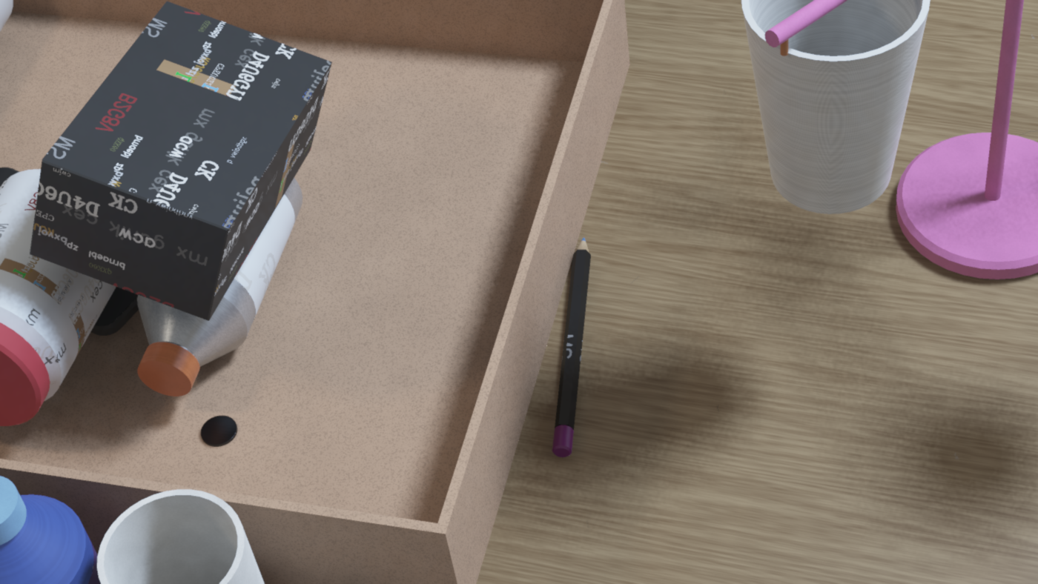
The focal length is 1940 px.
true distance the cup seen at [835, 98] to the box seen at [179, 160]: 33.2 centimeters.
true distance point [25, 279] to point [385, 249]: 21.1 centimeters.
true distance the coin seen at [219, 430] to the pencil seen at [572, 352]: 19.4 centimeters.
true distance point [910, 568] to point [312, 503]: 30.4 centimeters.
true distance point [394, 303] to point [39, 330]: 19.9 centimeters.
nearest to cam (the cup seen at [835, 98]|point [39, 330]): The cup seen at [835, 98].
